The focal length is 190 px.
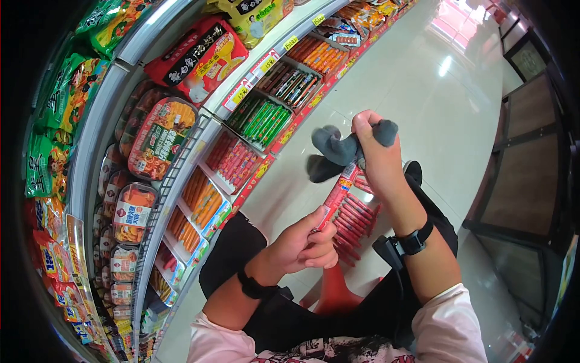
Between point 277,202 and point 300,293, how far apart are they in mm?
513

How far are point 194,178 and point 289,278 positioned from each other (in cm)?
68.1

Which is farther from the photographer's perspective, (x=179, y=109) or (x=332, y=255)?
(x=179, y=109)

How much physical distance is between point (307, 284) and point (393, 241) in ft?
2.463

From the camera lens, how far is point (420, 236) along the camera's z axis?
0.242m

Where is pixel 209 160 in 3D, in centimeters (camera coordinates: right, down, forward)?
(-41.7, -12.2, 76.7)

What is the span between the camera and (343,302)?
533mm

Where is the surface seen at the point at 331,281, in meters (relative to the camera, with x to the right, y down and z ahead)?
(0.123, 0.384, 0.690)

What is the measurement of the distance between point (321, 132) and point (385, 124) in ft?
0.402

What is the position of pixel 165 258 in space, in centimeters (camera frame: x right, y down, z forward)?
(-82.4, 42.9, 84.2)

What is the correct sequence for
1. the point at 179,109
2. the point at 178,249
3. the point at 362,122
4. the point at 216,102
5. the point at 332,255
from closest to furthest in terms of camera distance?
1. the point at 362,122
2. the point at 332,255
3. the point at 179,109
4. the point at 216,102
5. the point at 178,249

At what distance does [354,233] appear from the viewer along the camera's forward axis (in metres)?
0.845

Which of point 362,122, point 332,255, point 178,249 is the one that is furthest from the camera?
point 178,249

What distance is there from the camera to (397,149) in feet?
0.768

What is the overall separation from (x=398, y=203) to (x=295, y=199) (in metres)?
0.691

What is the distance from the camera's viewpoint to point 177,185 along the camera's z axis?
43.2 cm

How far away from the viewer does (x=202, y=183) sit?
2.440ft

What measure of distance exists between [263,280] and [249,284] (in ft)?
0.087

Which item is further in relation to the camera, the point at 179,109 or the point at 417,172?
the point at 417,172

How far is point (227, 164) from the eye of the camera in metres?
0.756

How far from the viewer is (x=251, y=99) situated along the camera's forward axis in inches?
27.77

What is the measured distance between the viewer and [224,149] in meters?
0.763
